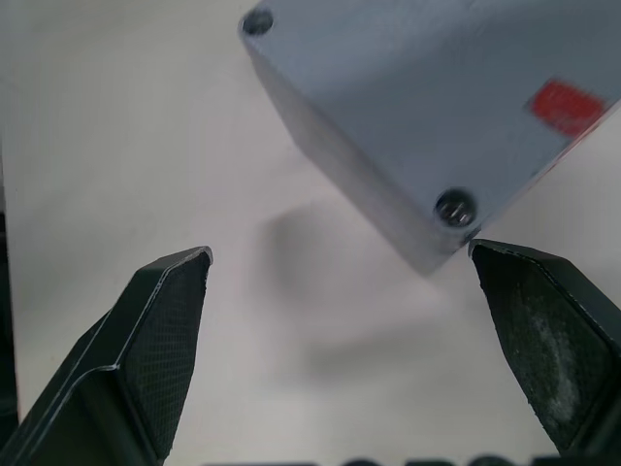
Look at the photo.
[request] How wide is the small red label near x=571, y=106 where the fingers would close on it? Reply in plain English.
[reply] My estimate is 1.3 cm.
